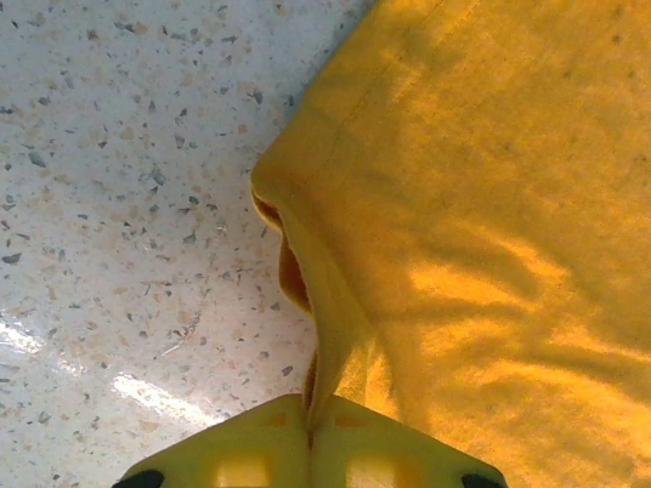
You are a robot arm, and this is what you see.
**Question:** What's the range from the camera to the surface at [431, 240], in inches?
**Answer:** Around 5.5 inches.

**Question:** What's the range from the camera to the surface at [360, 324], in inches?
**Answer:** Around 5.3 inches.

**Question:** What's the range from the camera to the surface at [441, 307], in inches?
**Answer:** Around 5.7 inches.

